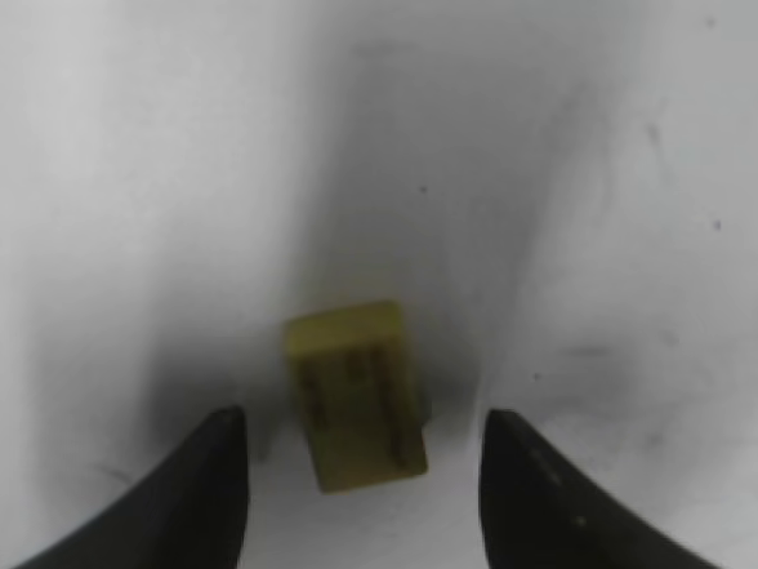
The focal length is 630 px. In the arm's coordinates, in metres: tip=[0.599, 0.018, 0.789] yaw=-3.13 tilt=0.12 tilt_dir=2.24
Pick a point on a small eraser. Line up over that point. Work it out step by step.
Small eraser: at (357, 398)
Where the gripper would land: (364, 472)
Offset right in the image ~ -0.002 m
Offset up in the image ~ 0.016 m
Image right, in the arm's axes = (cos(yaw), sin(yaw)) = (cos(-3.13), sin(-3.13)) = (-1.000, -0.012)
Image up, in the arm's axes = (-sin(yaw), cos(yaw)) = (0.012, -1.000)
Move = offset right * image right + offset up * image up = -0.002 * (-1.000, -0.012) + 0.016 * (0.012, -1.000) = (0.002, -0.016) m
New position = tip + move = (0.599, 0.018) + (0.002, -0.016) = (0.601, 0.002) m
Distance to move = sqrt(0.002**2 + (-0.016)**2) = 0.016 m
Lined up to begin with (within 0.02 m)? 0.016 < 0.02, so yes
